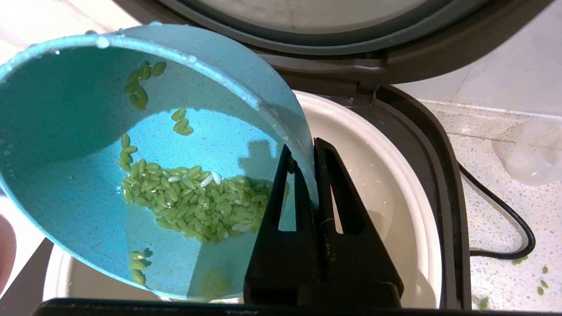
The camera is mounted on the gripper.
Operator: the depth at the bowl seen at (87, 131) in cm?
Robot: That's 14.5cm.
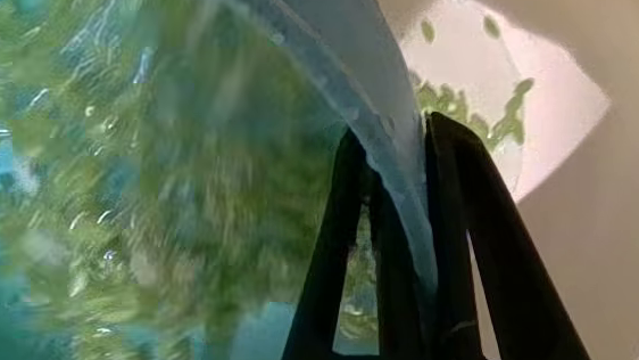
Operator: the depth at the spot at pixel (43, 83) in cm?
Robot: That's 15.1cm.
